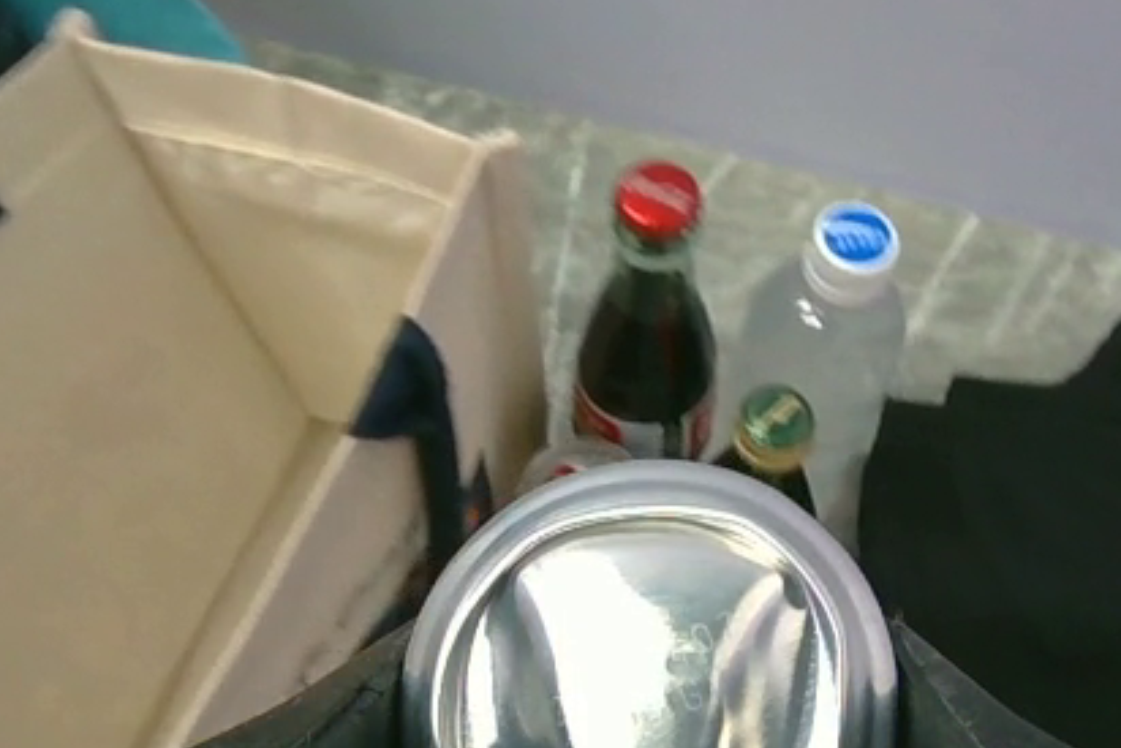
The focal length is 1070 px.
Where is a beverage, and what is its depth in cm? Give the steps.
Location: (648, 354)
Endpoints: (598, 303), (706, 315)
Apparent size = sqrt((706 - 598)^2 + (315 - 303)^2) = 109 px
Actual size ≈ 3.8 cm
Distance = focal length * actual size / apparent size = 1070 * 3.8 / 109 = 37.3 cm
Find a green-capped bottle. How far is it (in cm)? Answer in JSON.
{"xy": [774, 425], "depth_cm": 36.4}
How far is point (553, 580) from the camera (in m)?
0.121
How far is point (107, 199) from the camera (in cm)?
35.1
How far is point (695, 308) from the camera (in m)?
0.376
